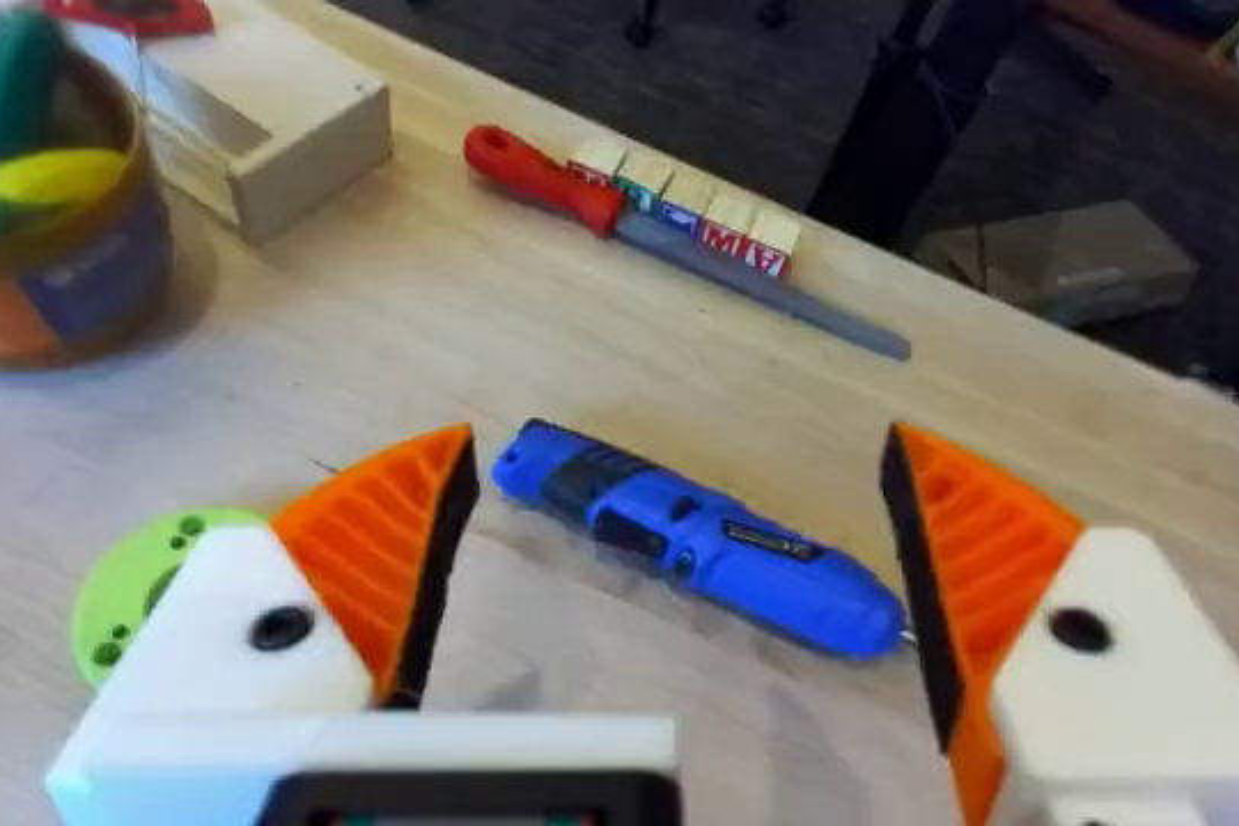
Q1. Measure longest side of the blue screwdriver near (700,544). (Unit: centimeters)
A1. 20.2 centimeters

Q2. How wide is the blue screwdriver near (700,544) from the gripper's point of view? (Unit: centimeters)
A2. 4.7 centimeters

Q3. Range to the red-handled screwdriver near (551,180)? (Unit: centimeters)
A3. 51.5 centimeters

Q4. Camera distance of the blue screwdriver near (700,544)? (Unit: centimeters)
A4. 38.1 centimeters

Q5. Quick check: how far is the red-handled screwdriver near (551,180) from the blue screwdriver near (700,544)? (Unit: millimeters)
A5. 257 millimeters

